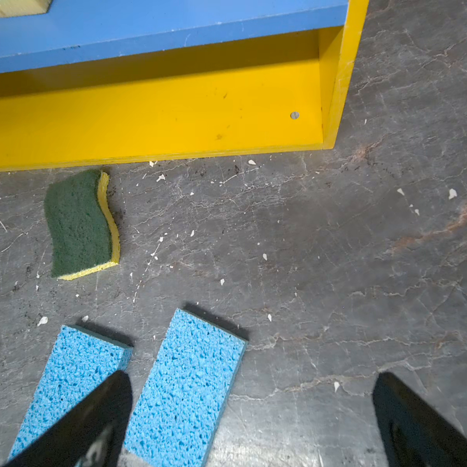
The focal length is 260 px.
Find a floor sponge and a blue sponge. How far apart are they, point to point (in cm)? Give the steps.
Floor sponge: at (81, 226), depth ~ 28.8 cm
Blue sponge: at (180, 406), depth ~ 23.4 cm
Difference in the image plane ~ 19.6 cm
Depth difference = 28.8 - 23.4 = 5.4 cm
Distance = sqrt(difference in the image plane**2 + depth difference**2) = sqrt(19.6**2 + 5.4**2) = 20.3 cm
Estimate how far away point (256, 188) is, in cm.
29.4
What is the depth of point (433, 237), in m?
0.25
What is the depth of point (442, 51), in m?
0.30
